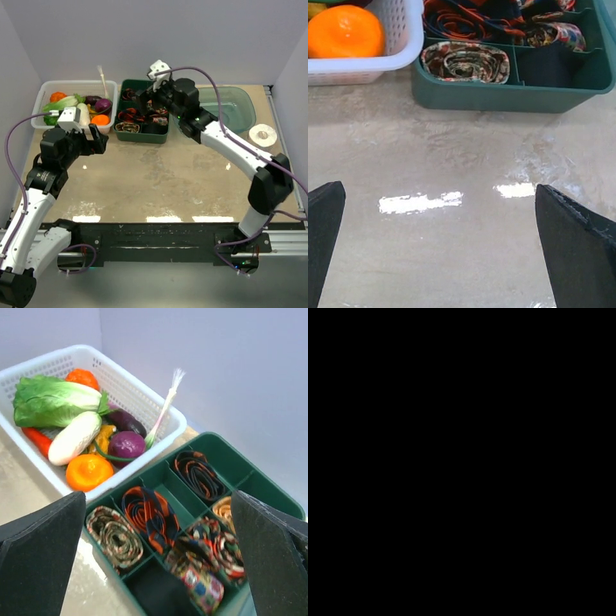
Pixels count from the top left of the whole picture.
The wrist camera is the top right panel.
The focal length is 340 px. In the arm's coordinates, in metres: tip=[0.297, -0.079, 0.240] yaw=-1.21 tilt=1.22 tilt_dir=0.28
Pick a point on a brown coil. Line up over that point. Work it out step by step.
Brown coil: at (465, 63)
Spot straight below the gripper: (396, 236)
Error right in the image ≈ 0.061 m
Error up in the image ≈ 0.190 m
Image right, in the arm's axes = (cos(yaw), sin(yaw)) = (cos(-1.21), sin(-1.21)) = (0.353, -0.936)
Image up, in the arm's axes = (-sin(yaw), cos(yaw)) = (0.936, 0.353)
Move = error right * image right + error up * image up = 0.061 * (0.353, -0.936) + 0.190 * (0.936, 0.353) = (0.199, 0.010) m
Target = tip + move = (0.297, -0.079) + (0.199, 0.010) = (0.496, -0.069) m
Distance to move = sqrt(0.199^2 + 0.010^2) = 0.199 m
Already lined up (within 0.02 m)? 0.199 >= 0.02, so no
